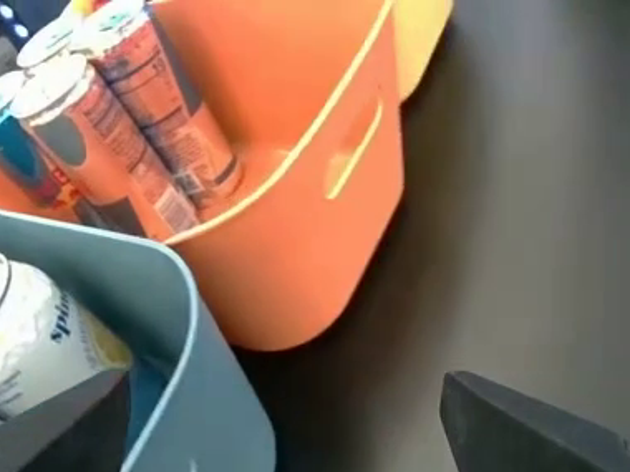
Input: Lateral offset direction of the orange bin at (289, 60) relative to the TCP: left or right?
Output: right
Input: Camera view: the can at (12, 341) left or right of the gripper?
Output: left
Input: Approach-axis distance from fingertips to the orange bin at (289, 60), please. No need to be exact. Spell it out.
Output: twenty-six centimetres
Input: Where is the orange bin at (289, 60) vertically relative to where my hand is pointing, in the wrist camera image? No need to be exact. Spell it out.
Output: up eight centimetres
